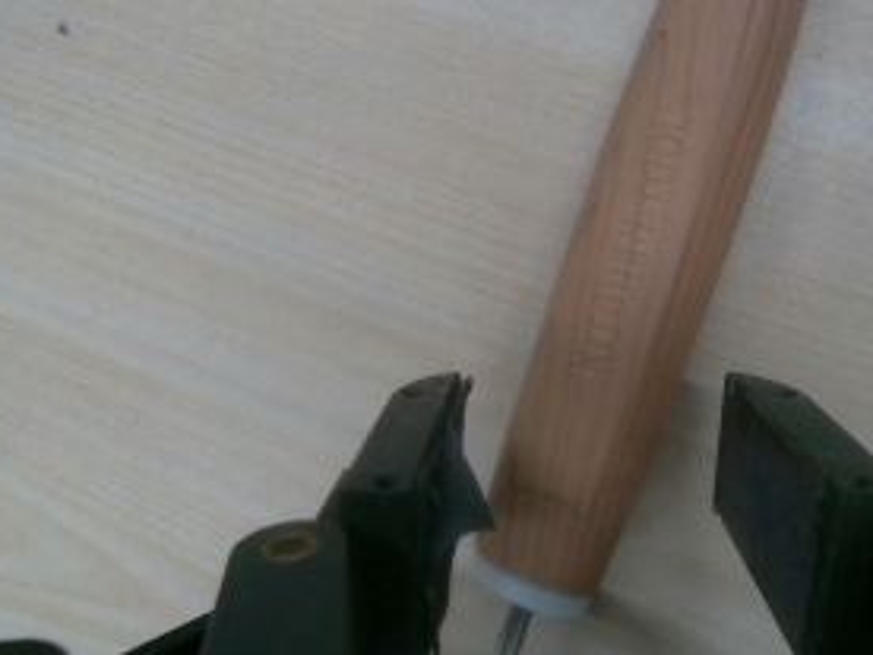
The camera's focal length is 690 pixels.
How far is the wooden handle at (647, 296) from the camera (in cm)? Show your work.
Real size ≈ 2.5 cm
Edge pixels: (560, 267), (704, 316)
Apparent size = √((704 - 560)² + (316 - 267)²) = 152 px
Distance from the camera = focal length · real size / apparent size = 690 · 2.5 / 152 = 11.3 cm
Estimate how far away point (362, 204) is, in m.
0.127
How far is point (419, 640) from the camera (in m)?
0.074
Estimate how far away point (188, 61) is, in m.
0.128
